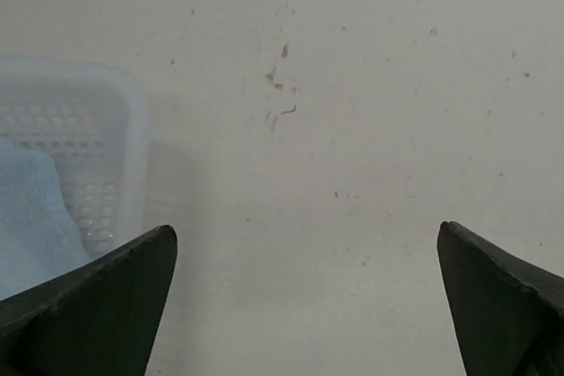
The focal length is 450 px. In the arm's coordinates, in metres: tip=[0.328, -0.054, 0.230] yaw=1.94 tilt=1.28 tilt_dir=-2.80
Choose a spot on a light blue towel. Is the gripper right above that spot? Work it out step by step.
Light blue towel: at (18, 233)
Going straight down, the gripper lands at: (287, 305)
Error right in the image ≈ -0.172 m
Error up in the image ≈ 0.032 m
Image right, in the arm's axes = (cos(yaw), sin(yaw)) = (cos(1.94), sin(1.94)) = (-0.361, 0.933)
Image up, in the arm's axes = (-sin(yaw), cos(yaw)) = (-0.933, -0.361)
Move = error right × image right + error up × image up = -0.172 × (-0.361, 0.933) + 0.032 × (-0.933, -0.361) = (0.032, -0.172) m
Goal = tip + move = (0.328, -0.054) + (0.032, -0.172) = (0.360, -0.226) m
Distance to move = √(0.032² + (-0.172)²) = 0.175 m
Lined up (within 0.02 m)? 0.175 ≥ 0.02, so no
